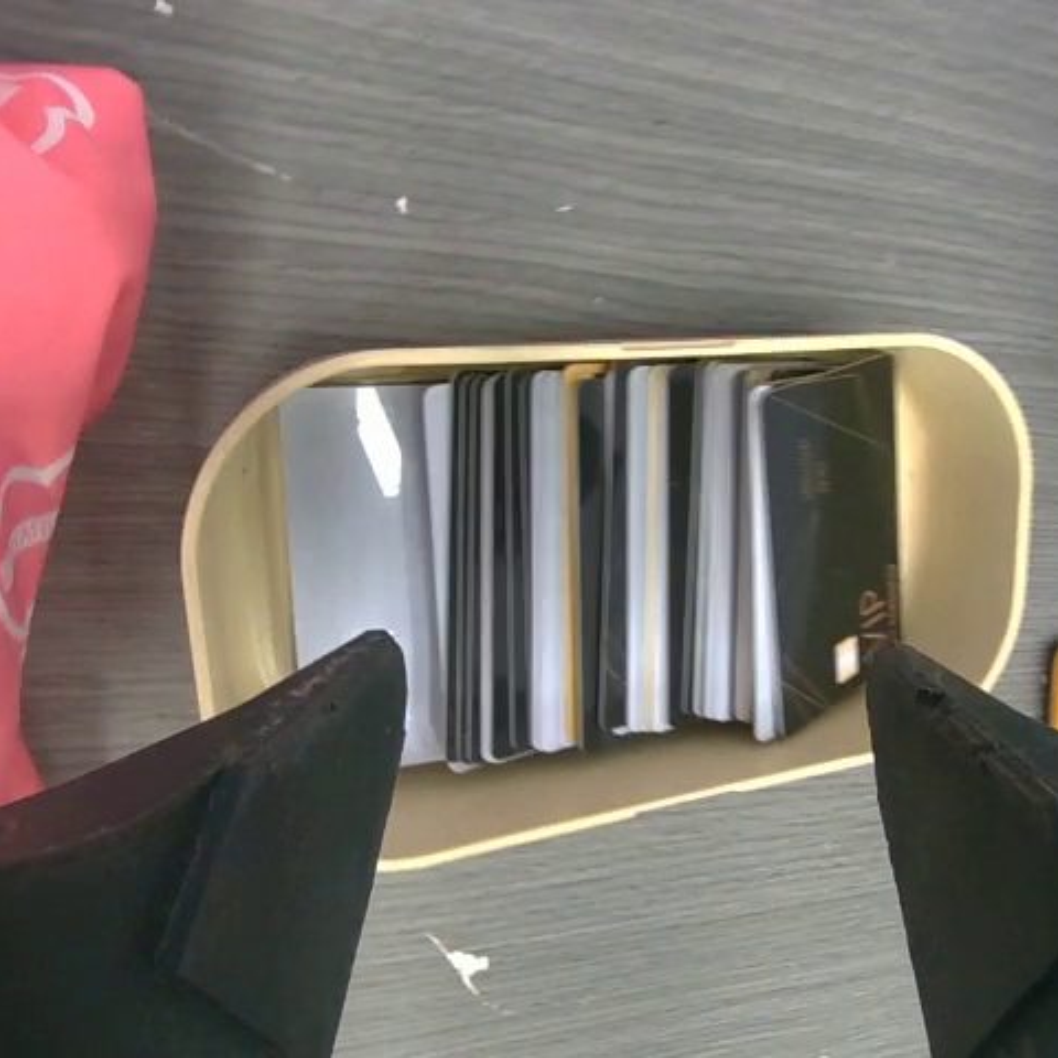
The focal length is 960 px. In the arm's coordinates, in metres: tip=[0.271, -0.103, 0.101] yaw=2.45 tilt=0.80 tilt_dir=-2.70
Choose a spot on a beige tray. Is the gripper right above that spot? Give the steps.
Beige tray: at (521, 803)
Spot straight below the gripper: (518, 573)
Error right in the picture ≈ -0.002 m
Error up in the picture ≈ -0.049 m
Picture right, in the arm's axes = (cos(yaw), sin(yaw)) = (cos(2.45), sin(2.45)) = (-0.770, 0.638)
Picture up, in the arm's axes = (-sin(yaw), cos(yaw)) = (-0.638, -0.770)
Move = error right × picture right + error up × picture up = -0.002 × (-0.770, 0.638) + (-0.049) × (-0.638, -0.770) = (0.033, 0.036) m
New position = tip + move = (0.271, -0.103) + (0.033, 0.036) = (0.304, -0.067) m
Length of the move = √(0.033² + 0.036²) = 0.049 m
Lined up (within 0.02 m)? 0.049 ≥ 0.02, so no
